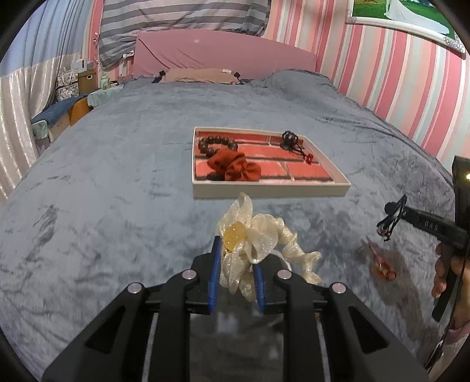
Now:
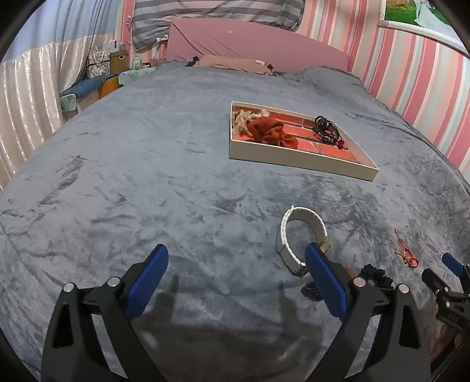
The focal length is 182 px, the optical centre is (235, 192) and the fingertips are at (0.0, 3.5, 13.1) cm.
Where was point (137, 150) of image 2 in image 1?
[104, 196]
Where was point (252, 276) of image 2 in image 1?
[224, 321]
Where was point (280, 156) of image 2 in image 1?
[243, 190]
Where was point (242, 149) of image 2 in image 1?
[204, 189]
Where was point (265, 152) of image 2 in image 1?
[227, 189]
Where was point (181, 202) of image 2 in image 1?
[151, 256]
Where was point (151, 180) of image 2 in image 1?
[121, 233]
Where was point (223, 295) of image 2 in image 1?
[201, 339]
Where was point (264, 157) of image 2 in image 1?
[228, 194]
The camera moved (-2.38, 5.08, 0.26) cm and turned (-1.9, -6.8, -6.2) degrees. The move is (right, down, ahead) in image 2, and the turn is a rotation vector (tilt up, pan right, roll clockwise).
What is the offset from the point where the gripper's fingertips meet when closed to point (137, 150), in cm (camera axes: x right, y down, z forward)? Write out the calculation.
Match in image 1: (104, 196)
Lens distortion: too large to triangulate
Depth ≈ 27.8 cm
Right of the camera ≈ -17.4 cm
Down from the camera ≈ -7.5 cm
Offset = (right, down, depth) - fingertips = (-17.4, -7.5, 27.8) - (0.0, 3.5, 13.1) = (-17.4, -11.0, 14.7) cm
Between the fingers? no
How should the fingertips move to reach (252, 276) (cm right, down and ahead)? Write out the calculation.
Match in image 1: (224, 321)
Lens distortion: too large to triangulate
Depth ≈ 16.1 cm
Right of the camera ≈ 1.6 cm
Down from the camera ≈ 8.1 cm
Offset = (right, down, depth) - fingertips = (1.6, 8.1, 16.1) - (0.0, 3.5, 13.1) = (1.6, 4.6, 3.0) cm
Between the fingers? no
